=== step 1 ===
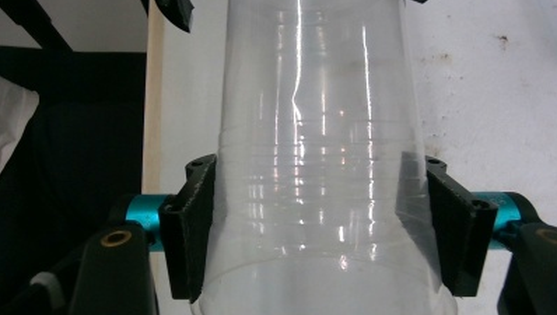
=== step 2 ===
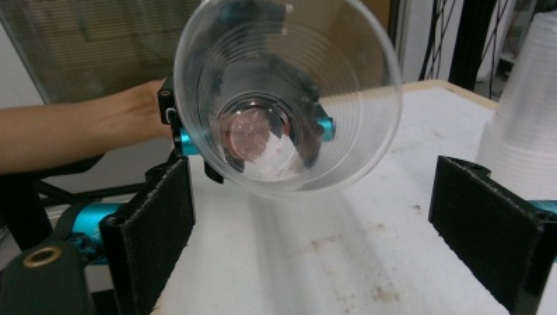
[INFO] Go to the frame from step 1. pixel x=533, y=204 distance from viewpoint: 19 centimetres
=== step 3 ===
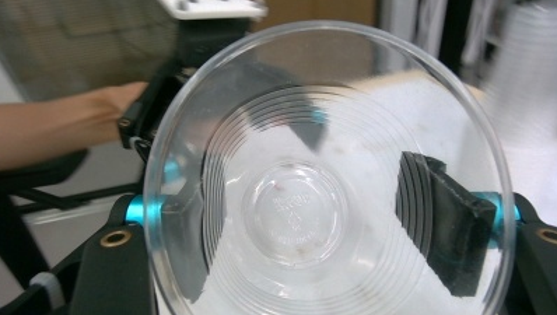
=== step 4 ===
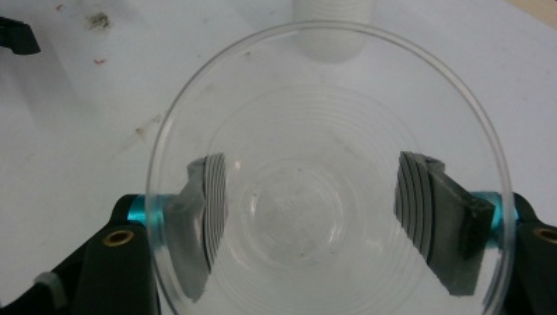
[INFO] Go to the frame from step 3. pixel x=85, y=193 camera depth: 153 centimetres
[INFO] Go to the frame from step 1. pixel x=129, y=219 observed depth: 7 centimetres
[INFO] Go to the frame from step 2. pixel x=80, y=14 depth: 175 centimetres
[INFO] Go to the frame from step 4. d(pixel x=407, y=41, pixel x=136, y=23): 26 centimetres
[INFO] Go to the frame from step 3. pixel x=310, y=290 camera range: 10 centimetres
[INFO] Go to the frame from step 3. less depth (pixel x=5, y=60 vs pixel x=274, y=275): pixel x=274, y=275
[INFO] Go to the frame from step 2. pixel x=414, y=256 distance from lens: 26 centimetres
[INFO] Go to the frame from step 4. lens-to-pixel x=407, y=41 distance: 28 centimetres
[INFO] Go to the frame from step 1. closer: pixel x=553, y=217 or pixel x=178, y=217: pixel x=178, y=217
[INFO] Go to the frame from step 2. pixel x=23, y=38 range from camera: 175 centimetres
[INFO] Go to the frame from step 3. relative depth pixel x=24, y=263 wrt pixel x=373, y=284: 39 centimetres
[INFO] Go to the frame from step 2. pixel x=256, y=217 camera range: 33 centimetres
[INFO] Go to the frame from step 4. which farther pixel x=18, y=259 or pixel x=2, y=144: pixel x=2, y=144
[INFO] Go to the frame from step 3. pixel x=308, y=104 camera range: 13 centimetres
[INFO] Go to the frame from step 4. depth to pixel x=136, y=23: 30 centimetres
